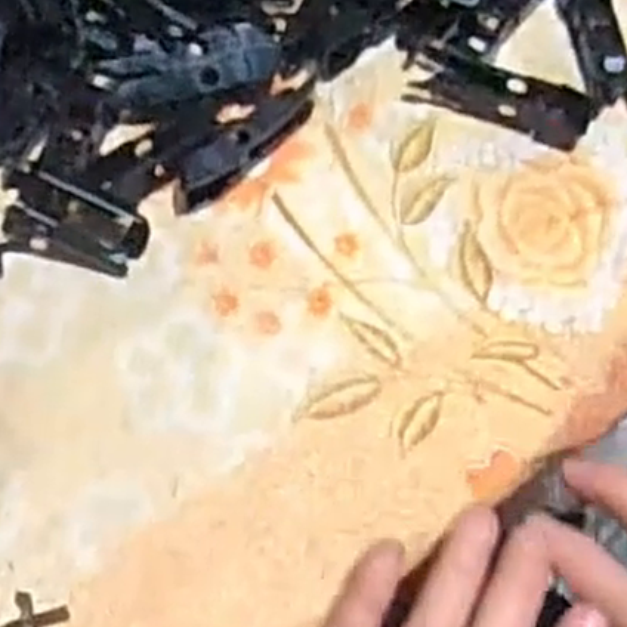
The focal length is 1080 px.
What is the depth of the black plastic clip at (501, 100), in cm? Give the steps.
Edges: (410, 64), (588, 125)
Real size ≈ 7.3 cm
Size in the image = √((588 − 410)² + (125 − 64)²) = 188 px
Depth = focal length × real size ÷ size in the image = 1080 × 7.3 ÷ 188 = 41.9 cm
